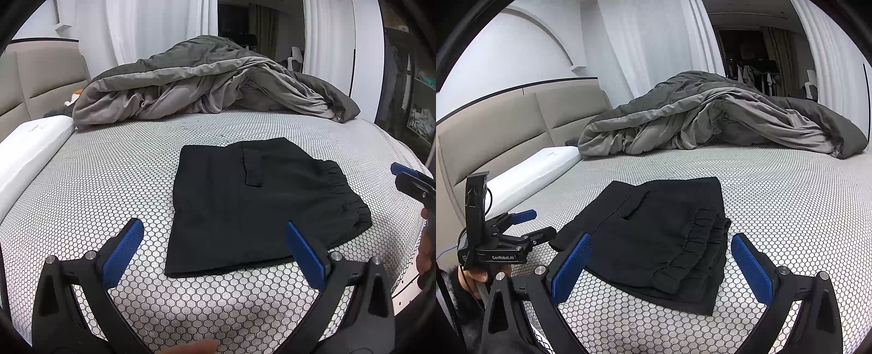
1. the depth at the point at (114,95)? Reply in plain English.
Roughly 515 millimeters from the viewpoint.
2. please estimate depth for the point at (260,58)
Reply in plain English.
Looks like 575 millimeters.
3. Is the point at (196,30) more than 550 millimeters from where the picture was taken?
yes
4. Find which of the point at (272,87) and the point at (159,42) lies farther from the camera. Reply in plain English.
The point at (159,42) sits farther back.
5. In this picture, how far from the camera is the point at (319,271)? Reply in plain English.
About 64 millimeters.
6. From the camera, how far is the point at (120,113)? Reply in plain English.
Depth: 547 millimeters.
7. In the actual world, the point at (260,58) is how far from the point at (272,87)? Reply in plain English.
Looks like 145 millimeters.
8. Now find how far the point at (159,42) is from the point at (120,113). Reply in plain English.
Best guess: 1437 millimeters.
